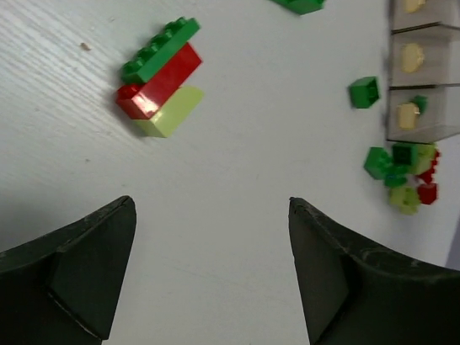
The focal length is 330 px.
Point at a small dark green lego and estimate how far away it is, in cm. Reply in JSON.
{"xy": [362, 90], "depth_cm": 41.3}
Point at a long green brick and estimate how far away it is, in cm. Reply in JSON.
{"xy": [151, 58], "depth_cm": 22.6}
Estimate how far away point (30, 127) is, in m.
0.214
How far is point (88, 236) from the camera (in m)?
0.098
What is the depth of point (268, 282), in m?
0.377
